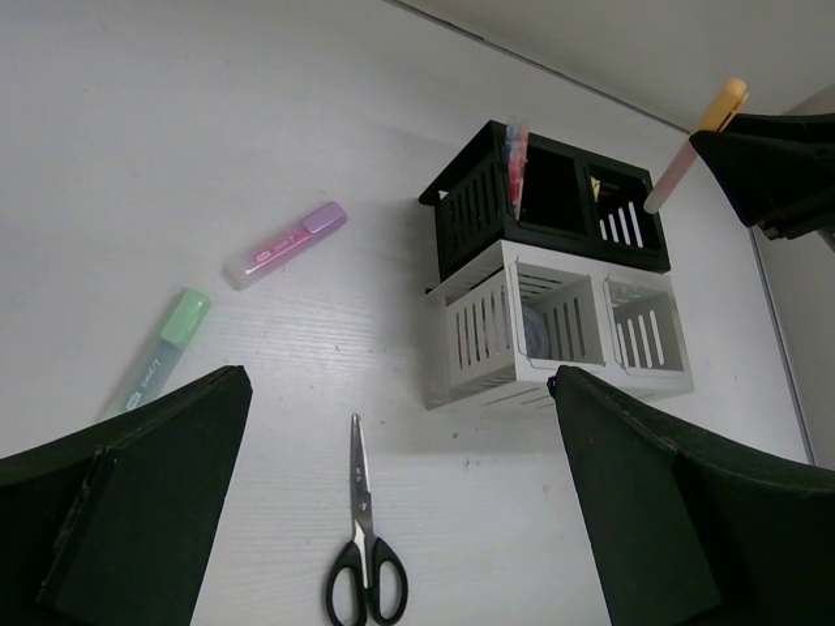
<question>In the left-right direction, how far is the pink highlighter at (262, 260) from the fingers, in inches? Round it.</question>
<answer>5 inches left</answer>
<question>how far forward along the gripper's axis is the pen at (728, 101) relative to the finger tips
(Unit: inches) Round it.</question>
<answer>10 inches</answer>
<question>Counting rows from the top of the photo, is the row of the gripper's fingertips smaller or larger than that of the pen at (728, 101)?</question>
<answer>larger</answer>
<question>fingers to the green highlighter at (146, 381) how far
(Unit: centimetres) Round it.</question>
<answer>27 centimetres</answer>
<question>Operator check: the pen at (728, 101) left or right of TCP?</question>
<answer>right</answer>
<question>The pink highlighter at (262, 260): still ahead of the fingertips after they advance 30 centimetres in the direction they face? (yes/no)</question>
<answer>no</answer>
